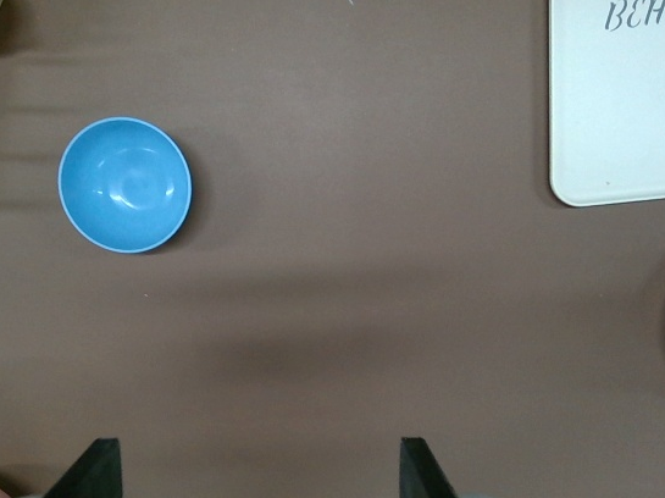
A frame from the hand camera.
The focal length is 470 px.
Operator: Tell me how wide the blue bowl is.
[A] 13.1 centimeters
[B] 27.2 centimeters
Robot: A
